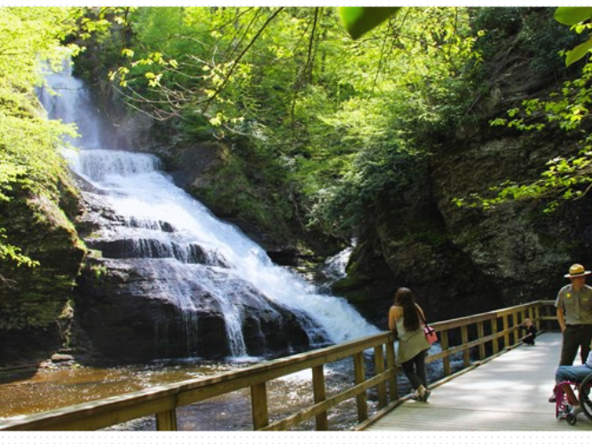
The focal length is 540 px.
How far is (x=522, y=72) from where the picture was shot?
13.0 meters

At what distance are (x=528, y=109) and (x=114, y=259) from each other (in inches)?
485

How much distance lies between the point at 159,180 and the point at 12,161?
10.0 m

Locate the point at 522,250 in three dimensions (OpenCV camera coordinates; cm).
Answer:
(537, 66, 1247)

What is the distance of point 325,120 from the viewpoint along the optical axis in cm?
1488

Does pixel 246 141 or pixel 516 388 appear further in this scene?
pixel 246 141

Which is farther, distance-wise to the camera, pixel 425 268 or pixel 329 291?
pixel 329 291

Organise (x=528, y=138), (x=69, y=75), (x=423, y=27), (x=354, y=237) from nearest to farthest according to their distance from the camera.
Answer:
(x=423, y=27) → (x=528, y=138) → (x=354, y=237) → (x=69, y=75)

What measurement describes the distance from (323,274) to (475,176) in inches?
277

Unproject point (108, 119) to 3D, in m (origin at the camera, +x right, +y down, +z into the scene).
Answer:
(-9.59, -5.24, 28.22)

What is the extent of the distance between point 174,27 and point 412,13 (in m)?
18.8

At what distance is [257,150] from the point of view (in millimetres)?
23588

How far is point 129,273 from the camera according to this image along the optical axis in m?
14.5

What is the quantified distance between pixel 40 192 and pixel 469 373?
11607 millimetres

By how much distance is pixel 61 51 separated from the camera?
1185 cm

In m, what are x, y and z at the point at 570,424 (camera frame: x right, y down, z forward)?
(2.34, 1.74, 4.48)

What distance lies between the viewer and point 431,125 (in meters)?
13.4

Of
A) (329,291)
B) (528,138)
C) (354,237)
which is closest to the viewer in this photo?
(528,138)

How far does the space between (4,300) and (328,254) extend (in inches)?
452

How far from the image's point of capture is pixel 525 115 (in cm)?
1180

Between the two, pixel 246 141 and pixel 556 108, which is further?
pixel 246 141

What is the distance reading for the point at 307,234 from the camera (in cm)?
2220

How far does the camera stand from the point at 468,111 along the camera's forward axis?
13.0 metres
